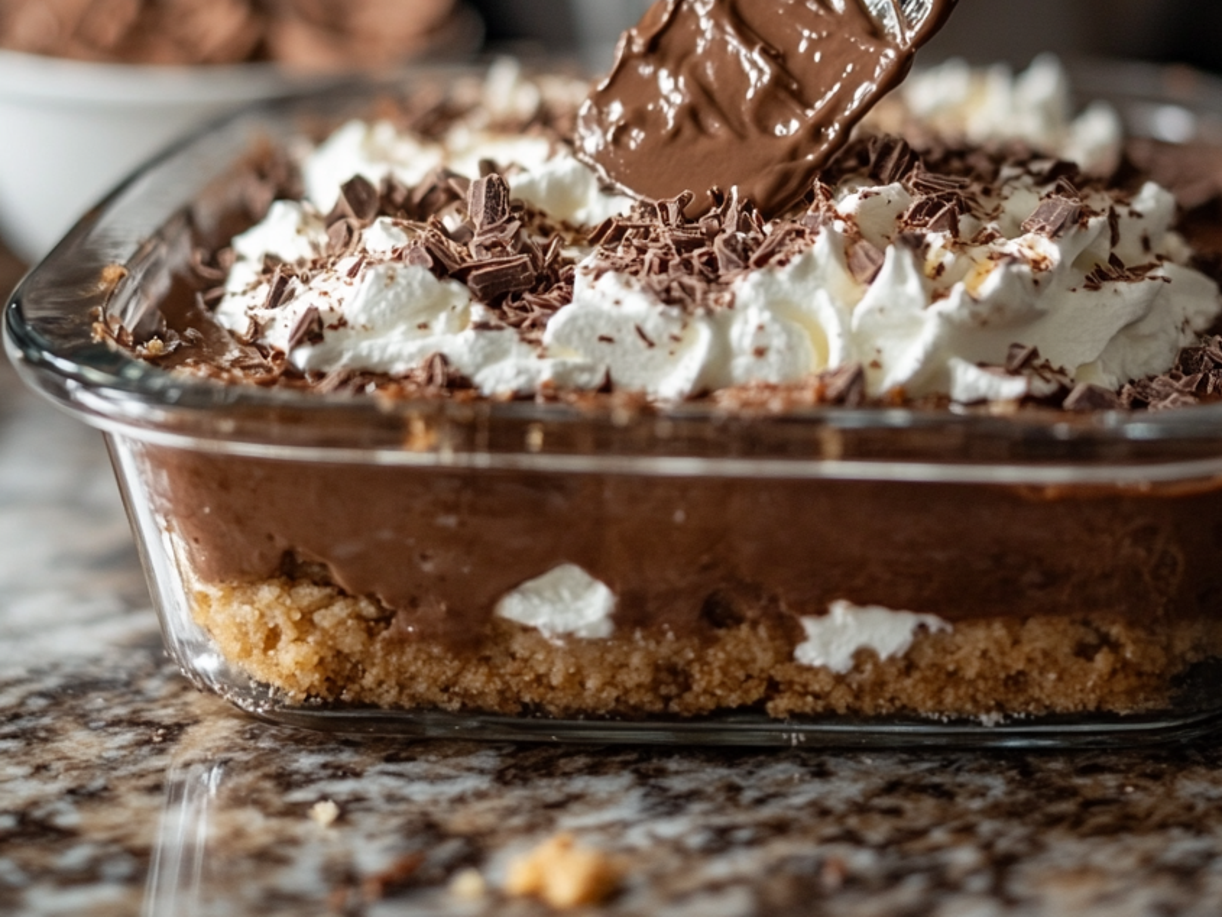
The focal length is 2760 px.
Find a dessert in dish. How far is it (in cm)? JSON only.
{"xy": [746, 336], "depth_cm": 37.8}
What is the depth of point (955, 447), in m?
0.356
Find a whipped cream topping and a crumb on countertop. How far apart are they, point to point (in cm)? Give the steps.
Whipped cream topping: at (787, 288), depth ≈ 38.3 cm
Crumb on countertop: at (563, 872), depth ≈ 35.3 cm
Offset in the image plane ≈ 7.9 cm
Depth offset = 38.3 − 35.3 = 3.0 cm
Distance = √(offset in the image plane² + depth offset²) = √(7.9² + 3.0²) = 8.5 cm
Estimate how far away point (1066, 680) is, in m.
0.379
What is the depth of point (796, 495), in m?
0.364
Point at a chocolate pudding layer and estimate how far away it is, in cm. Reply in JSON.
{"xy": [729, 585], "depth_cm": 37.1}
